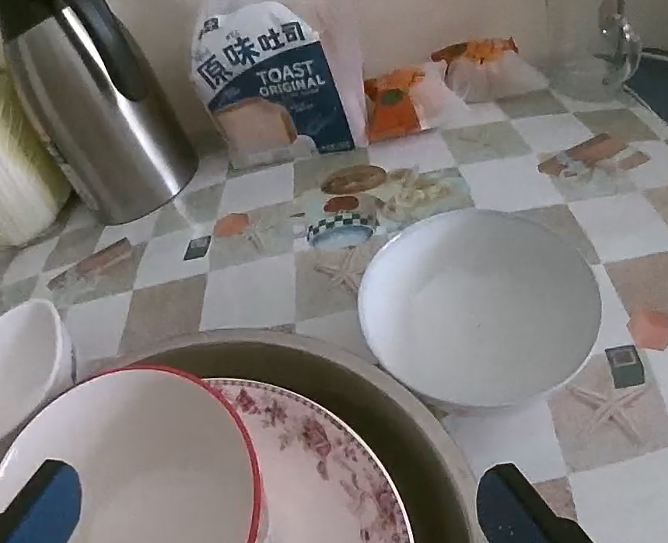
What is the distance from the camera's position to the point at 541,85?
410 mm

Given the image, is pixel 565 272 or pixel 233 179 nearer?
pixel 565 272

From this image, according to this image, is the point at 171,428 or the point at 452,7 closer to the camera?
the point at 171,428

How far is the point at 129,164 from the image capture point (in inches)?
15.95

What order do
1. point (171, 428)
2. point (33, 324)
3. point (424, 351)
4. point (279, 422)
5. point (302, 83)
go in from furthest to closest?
point (302, 83)
point (33, 324)
point (424, 351)
point (279, 422)
point (171, 428)

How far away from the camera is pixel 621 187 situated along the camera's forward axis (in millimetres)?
311

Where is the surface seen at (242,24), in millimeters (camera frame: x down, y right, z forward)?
(-196, -66, 335)

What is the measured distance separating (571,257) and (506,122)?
22.7 cm

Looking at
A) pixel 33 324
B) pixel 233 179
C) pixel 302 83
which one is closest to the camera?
pixel 33 324

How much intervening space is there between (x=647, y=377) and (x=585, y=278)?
73 millimetres

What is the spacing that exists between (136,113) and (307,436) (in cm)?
33.7

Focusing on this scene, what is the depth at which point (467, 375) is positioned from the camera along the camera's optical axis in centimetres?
21.3

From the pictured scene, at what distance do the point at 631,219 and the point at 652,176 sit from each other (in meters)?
0.063

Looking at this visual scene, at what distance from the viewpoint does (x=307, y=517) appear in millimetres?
176

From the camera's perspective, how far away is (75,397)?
16.4 centimetres

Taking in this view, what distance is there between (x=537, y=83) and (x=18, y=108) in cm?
50.9

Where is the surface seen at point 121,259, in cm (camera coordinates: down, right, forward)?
(-1.3, -18.5, 39.0)

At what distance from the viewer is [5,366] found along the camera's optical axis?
0.284m

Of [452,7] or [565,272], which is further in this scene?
[452,7]

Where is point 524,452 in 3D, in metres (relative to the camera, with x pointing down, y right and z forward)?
(0.084, 0.094, 0.206)

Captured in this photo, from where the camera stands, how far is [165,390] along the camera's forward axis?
0.536 ft

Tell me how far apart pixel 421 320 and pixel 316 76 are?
8.77 inches

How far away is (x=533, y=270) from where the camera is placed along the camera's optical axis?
0.757 feet
